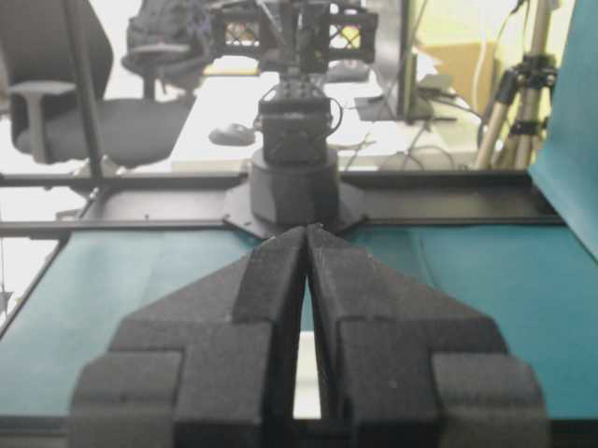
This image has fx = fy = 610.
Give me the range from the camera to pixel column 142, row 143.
66.2in.
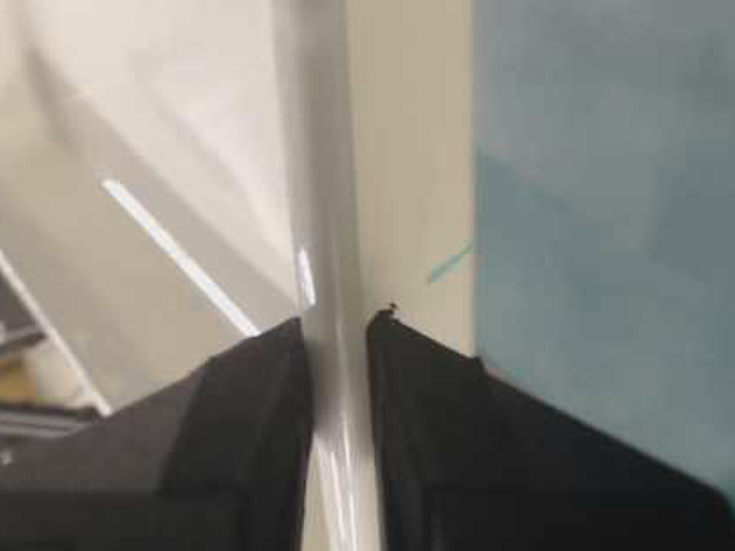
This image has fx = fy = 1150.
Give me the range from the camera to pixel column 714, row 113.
19.0in.
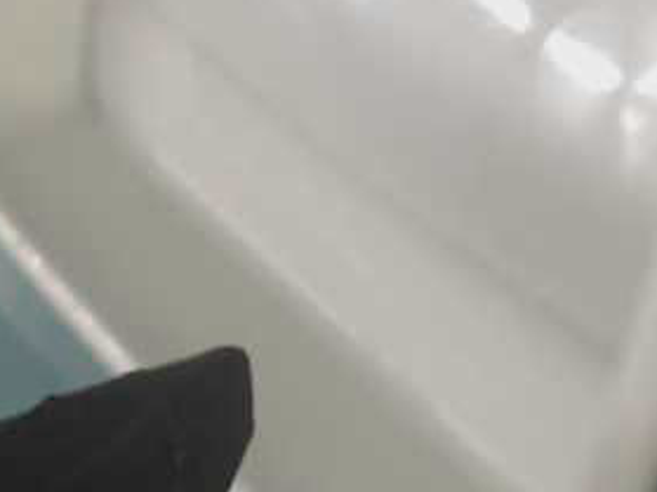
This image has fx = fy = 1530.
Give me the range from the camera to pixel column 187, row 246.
15.1in.
